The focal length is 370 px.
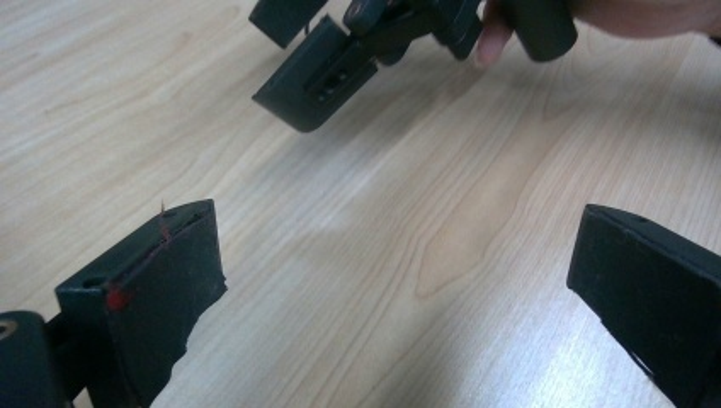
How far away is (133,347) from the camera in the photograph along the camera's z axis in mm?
60

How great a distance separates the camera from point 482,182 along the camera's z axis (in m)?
0.181

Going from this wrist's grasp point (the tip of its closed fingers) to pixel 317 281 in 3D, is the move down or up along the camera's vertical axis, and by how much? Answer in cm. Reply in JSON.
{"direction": "down", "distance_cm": 2.5}

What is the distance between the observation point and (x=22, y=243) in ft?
0.539

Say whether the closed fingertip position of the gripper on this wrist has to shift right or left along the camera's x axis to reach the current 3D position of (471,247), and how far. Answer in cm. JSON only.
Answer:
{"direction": "right", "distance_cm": 3.9}

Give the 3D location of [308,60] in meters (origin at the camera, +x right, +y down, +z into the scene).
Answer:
(-0.017, -0.047, 0.120)

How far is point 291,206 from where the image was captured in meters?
0.174

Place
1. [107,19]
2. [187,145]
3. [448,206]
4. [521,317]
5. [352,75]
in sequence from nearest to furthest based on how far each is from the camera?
[352,75], [521,317], [448,206], [187,145], [107,19]

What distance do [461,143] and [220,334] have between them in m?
0.146

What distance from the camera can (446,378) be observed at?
5.28 inches

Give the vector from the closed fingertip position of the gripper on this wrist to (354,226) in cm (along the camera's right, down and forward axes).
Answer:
(-1.2, 0.3, 5.5)

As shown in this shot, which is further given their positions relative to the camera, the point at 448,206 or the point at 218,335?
the point at 448,206

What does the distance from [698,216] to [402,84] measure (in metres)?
0.162

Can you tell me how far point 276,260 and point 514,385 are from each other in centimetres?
10.4

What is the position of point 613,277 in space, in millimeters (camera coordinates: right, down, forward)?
(55, 16, 79)

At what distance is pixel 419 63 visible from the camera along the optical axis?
9.12 inches

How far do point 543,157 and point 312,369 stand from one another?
0.496 feet

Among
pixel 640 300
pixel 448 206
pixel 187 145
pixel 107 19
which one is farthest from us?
pixel 107 19

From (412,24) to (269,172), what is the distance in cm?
10.8

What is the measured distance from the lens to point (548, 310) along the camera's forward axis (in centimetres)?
14.7

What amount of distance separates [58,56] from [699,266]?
32.6cm

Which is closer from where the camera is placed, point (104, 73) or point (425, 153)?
point (425, 153)

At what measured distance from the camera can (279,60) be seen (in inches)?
9.20

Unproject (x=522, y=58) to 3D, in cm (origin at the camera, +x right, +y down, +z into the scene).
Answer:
(10.3, -9.3, 23.4)

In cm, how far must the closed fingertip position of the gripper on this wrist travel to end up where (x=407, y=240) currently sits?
5.3

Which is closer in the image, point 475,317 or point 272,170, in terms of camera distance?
point 475,317

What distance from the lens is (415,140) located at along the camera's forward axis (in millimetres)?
197
